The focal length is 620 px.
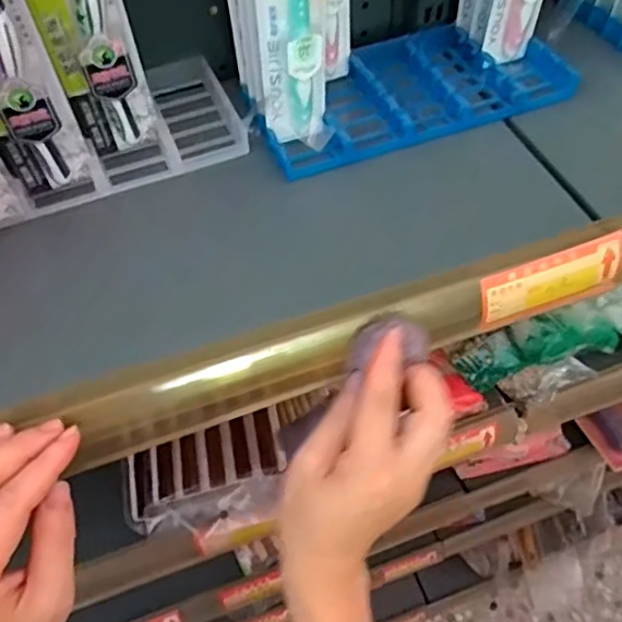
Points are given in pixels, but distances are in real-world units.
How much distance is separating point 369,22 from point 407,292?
0.942 ft

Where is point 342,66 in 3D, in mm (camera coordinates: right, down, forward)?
(25, -194, 490)

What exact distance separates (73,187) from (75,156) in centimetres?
2.3

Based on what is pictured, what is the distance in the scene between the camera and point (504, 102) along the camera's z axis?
0.469 m

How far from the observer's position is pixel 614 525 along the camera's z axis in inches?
49.51

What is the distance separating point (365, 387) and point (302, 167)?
17.8cm

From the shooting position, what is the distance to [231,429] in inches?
21.19

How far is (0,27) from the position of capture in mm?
329

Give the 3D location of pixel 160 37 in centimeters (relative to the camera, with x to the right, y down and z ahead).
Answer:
(-11.7, -21.3, 48.3)

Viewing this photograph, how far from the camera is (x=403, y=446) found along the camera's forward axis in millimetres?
333

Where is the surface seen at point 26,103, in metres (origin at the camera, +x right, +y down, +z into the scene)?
(-0.164, -0.120, 0.359)

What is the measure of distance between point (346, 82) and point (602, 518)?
44.03 inches

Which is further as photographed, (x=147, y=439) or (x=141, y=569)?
(x=141, y=569)

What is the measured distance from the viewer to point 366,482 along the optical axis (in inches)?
12.69

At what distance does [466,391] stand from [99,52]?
0.418 m

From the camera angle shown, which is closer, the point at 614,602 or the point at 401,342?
the point at 401,342

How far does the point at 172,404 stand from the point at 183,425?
1.8 centimetres

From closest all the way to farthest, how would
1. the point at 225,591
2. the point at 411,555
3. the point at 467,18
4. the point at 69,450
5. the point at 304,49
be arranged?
the point at 69,450
the point at 304,49
the point at 467,18
the point at 225,591
the point at 411,555

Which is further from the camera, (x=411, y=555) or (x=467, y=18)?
(x=411, y=555)

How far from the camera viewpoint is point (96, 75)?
1.264 ft

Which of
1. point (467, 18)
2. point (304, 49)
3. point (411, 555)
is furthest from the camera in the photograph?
point (411, 555)

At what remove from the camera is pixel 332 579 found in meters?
0.337

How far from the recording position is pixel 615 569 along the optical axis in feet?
4.555
